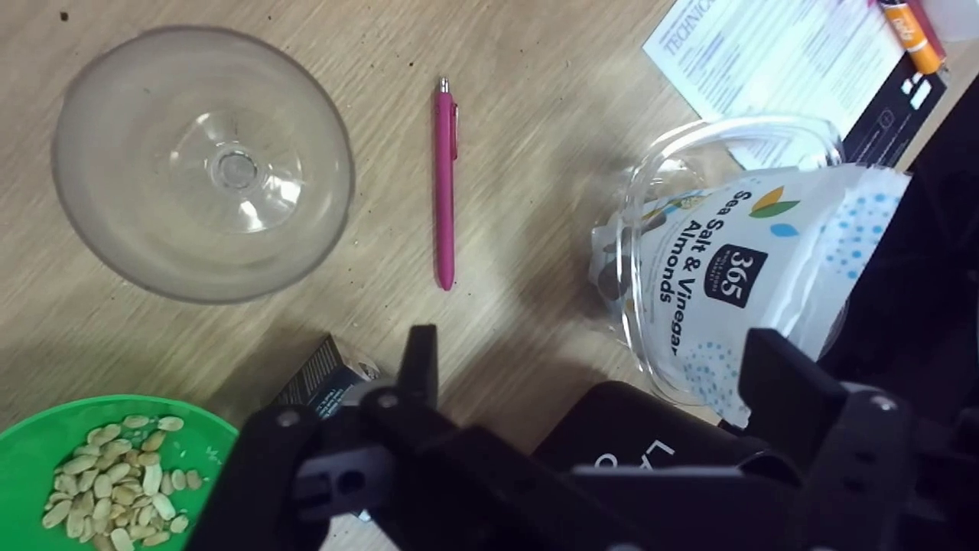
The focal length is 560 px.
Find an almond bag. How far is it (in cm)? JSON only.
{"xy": [722, 271], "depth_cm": 34.8}
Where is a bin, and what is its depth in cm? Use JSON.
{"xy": [635, 428], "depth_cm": 39.4}
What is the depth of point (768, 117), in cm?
45.2
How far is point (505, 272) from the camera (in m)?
0.423
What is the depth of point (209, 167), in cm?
15.0
